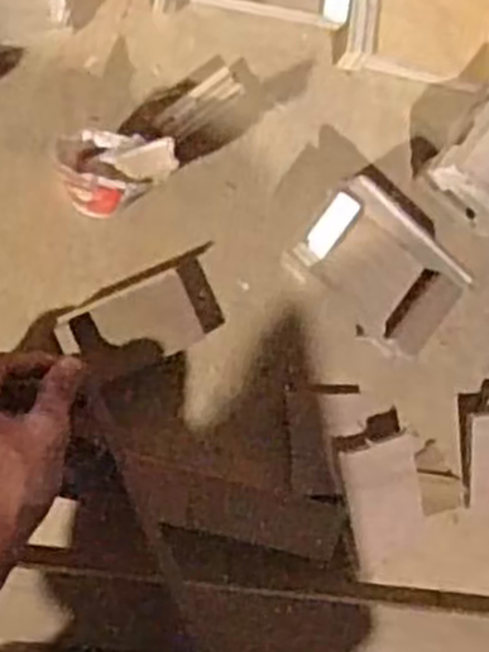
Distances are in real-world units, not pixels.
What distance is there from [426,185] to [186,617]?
0.322 m

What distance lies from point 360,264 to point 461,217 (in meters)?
0.082

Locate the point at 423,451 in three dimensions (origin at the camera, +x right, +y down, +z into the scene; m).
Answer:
(0.120, 0.085, 0.655)

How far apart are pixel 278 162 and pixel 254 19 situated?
9.1 centimetres

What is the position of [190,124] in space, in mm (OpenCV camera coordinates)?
(-35, -126, 616)

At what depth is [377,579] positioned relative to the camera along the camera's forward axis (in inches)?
25.01

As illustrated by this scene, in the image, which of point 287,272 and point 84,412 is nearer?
point 84,412

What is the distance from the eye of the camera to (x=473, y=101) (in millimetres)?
658

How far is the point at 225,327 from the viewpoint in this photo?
626 millimetres

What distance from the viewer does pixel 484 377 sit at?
673mm

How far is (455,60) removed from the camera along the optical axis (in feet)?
2.158

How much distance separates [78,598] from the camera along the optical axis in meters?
0.579

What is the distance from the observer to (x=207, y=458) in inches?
24.28

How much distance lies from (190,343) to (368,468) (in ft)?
0.460

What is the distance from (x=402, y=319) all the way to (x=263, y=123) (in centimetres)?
15.6

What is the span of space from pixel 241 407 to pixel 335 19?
0.253 m

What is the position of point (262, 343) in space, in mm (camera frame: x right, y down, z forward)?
(11, 12, 633)

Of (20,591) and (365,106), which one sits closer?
(20,591)

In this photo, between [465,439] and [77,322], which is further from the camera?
[465,439]

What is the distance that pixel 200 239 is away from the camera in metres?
0.627

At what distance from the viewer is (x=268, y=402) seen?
63.3cm
